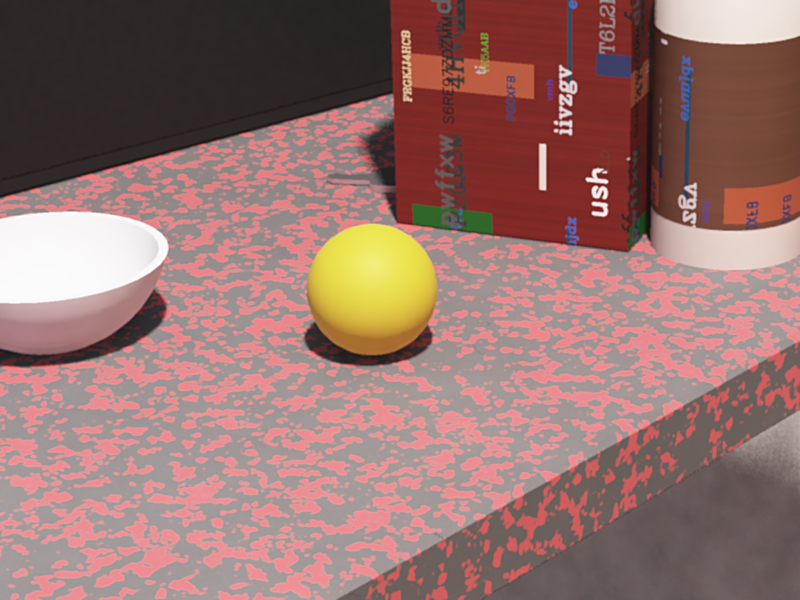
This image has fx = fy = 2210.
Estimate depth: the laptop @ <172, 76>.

Roughly 0.907m

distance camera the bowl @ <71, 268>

Roughly 0.774m

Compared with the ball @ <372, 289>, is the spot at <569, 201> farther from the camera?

Yes

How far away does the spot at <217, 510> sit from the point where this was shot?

Roughly 0.629m

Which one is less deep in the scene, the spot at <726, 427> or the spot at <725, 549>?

The spot at <726, 427>

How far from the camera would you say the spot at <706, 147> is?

Roughly 0.771m

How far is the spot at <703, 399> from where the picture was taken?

Roughly 0.697m

